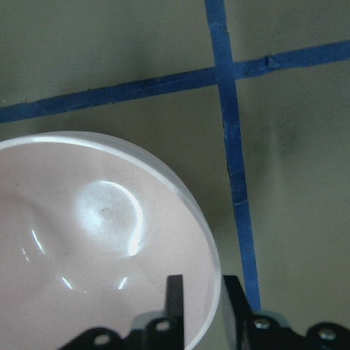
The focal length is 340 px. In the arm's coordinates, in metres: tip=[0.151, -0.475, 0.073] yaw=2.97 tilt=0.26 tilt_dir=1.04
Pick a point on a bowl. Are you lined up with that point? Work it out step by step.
Bowl: at (52, 240)
Going straight down, the gripper lands at: (203, 269)
Offset right in the image ~ -0.096 m
Offset up in the image ~ 0.000 m
Image right, in the arm's axes = (cos(yaw), sin(yaw)) = (cos(2.97), sin(2.97)) = (-0.985, 0.171)
Image up, in the arm's axes = (-sin(yaw), cos(yaw)) = (-0.171, -0.985)
Move = offset right * image right + offset up * image up = -0.096 * (-0.985, 0.171) + 0.000 * (-0.171, -0.985) = (0.095, -0.016) m
Target = tip + move = (0.151, -0.475) + (0.095, -0.016) = (0.246, -0.491) m
Distance to move = sqrt(0.095**2 + (-0.016)**2) = 0.096 m
Lined up (within 0.02 m)? 0.096 >= 0.02, so no
